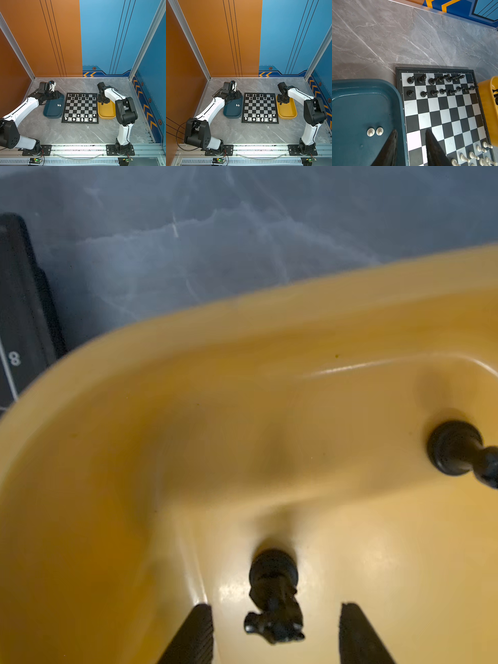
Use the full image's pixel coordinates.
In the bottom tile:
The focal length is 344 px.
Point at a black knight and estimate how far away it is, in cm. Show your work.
Location: (274, 601)
Opposite edges: (264, 549), (276, 644)
Size in the image = √((276 − 264)² + (644 − 549)²) = 96 px
Physical size ≈ 3.0 cm
Depth = focal length × physical size / size in the image = 344 × 3.0 / 96 = 10.8 cm
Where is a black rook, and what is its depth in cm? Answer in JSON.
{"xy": [473, 455], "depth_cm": 10.2}
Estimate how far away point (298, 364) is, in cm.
11.0
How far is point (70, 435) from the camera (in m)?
0.063
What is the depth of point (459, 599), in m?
0.132
